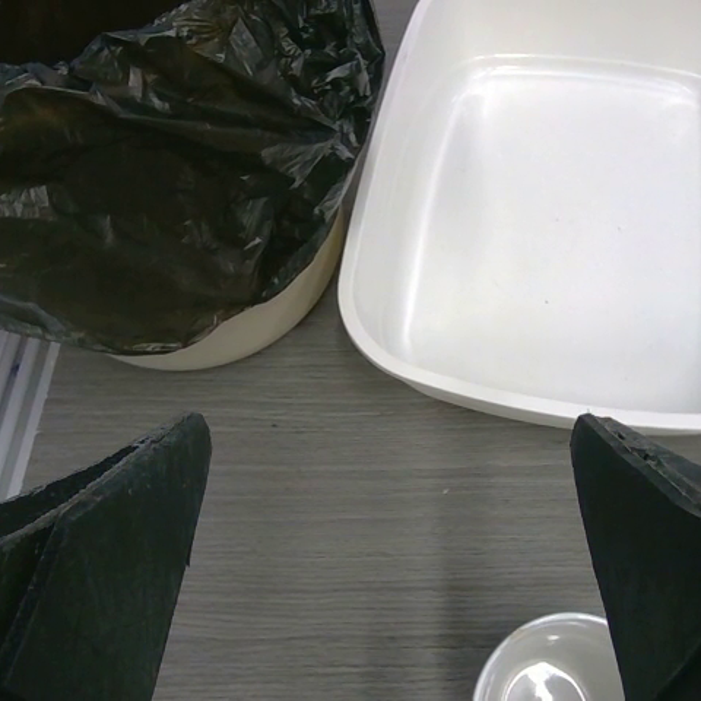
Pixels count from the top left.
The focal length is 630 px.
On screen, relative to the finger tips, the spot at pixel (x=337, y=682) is lower.
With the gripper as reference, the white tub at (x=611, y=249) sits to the right.
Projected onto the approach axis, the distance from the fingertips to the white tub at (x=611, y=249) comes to 26.5cm.
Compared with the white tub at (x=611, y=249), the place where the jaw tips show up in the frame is lower.
